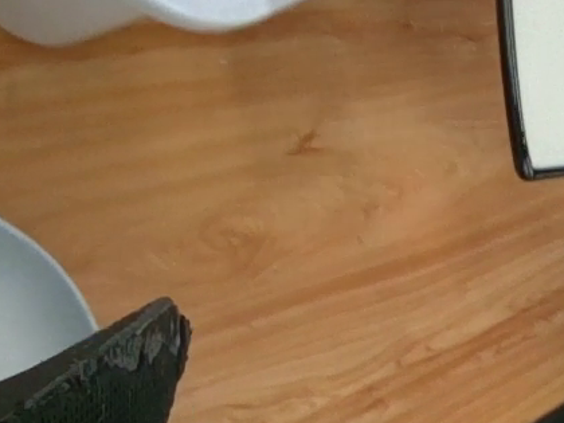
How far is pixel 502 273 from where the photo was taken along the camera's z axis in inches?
21.31

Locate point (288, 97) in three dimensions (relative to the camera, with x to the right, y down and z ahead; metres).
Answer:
(0.005, -0.060, 0.462)

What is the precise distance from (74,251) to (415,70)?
234mm

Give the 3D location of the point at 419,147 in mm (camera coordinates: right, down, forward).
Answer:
(83, -38, 513)

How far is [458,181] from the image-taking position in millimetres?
528

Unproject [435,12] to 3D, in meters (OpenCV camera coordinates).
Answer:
(0.096, -0.124, 0.534)

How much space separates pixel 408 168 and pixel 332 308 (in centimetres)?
9.9

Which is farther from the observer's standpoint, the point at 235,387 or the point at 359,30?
the point at 359,30

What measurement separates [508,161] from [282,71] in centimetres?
18.0

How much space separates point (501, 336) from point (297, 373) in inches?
6.20

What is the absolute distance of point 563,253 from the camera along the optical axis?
582 mm

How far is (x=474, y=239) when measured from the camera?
0.530 meters

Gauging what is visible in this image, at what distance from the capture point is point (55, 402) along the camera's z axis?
0.345ft

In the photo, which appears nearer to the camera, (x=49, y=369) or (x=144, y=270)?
(x=49, y=369)

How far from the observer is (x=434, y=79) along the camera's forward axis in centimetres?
52.7

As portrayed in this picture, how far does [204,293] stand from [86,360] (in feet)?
1.002

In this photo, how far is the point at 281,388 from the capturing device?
0.439m

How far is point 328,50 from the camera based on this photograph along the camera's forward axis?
1.579 ft

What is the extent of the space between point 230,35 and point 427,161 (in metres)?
0.143

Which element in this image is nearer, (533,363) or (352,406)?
(352,406)

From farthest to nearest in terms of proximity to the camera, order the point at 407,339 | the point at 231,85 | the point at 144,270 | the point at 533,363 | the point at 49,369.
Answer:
1. the point at 533,363
2. the point at 407,339
3. the point at 231,85
4. the point at 144,270
5. the point at 49,369

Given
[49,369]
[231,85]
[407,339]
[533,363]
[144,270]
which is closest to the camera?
[49,369]

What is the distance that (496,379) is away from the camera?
527mm
